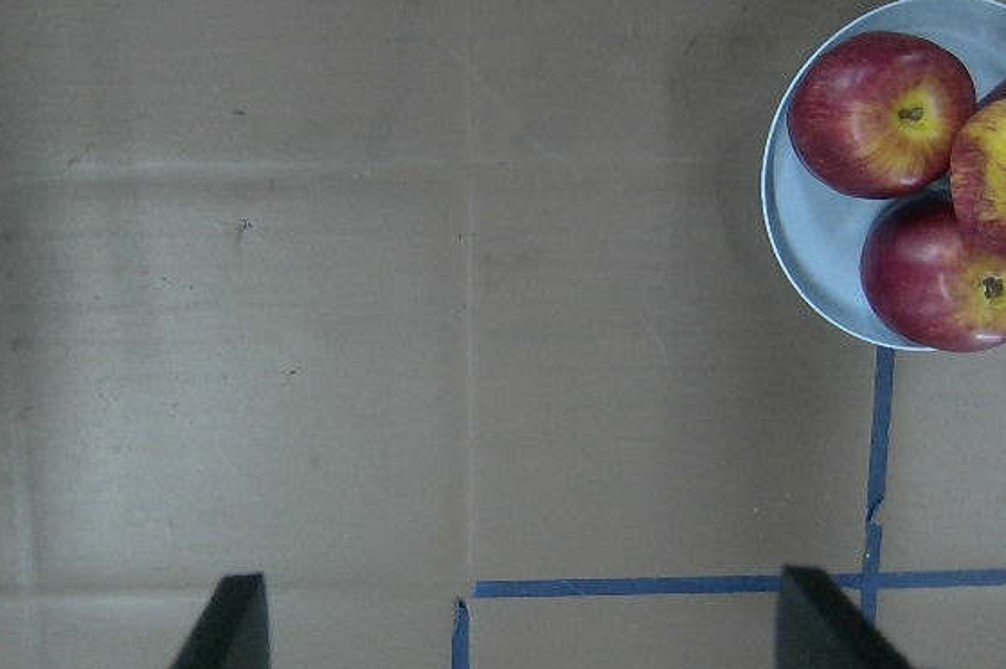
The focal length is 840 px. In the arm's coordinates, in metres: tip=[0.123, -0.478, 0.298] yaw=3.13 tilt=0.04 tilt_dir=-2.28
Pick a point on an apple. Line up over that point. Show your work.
Apple: pixel (877, 110)
Spot straight below the gripper: (467, 359)
Offset right in the image ≈ 0.185 m
Offset up in the image ≈ 0.119 m
Image right, in the arm's axes = (cos(yaw), sin(yaw)) = (cos(3.13), sin(3.13)) = (-1.000, 0.012)
Image up, in the arm's axes = (-sin(yaw), cos(yaw)) = (-0.012, -1.000)
Move = offset right × image right + offset up × image up = 0.185 × (-1.000, 0.012) + 0.119 × (-0.012, -1.000) = (-0.186, -0.117) m
New position = tip + move = (0.123, -0.478) + (-0.186, -0.117) = (-0.063, -0.595) m
Length of the move = √((-0.186)² + (-0.117)²) = 0.220 m
Lined up before moving (within 0.02 m)? 0.220 ≥ 0.02, so no
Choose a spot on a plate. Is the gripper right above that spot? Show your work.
Plate: pixel (817, 225)
Spot straight below the gripper: (467, 359)
Offset right in the image ≈ 0.191 m
Offset up in the image ≈ 0.068 m
Image right, in the arm's axes = (cos(yaw), sin(yaw)) = (cos(3.13), sin(3.13)) = (-1.000, 0.012)
Image up, in the arm's axes = (-sin(yaw), cos(yaw)) = (-0.012, -1.000)
Move = offset right × image right + offset up × image up = 0.191 × (-1.000, 0.012) + 0.068 × (-0.012, -1.000) = (-0.192, -0.066) m
New position = tip + move = (0.123, -0.478) + (-0.192, -0.066) = (-0.069, -0.544) m
Length of the move = √((-0.192)² + (-0.066)²) = 0.203 m
Lined up (within 0.02 m)? 0.203 ≥ 0.02, so no
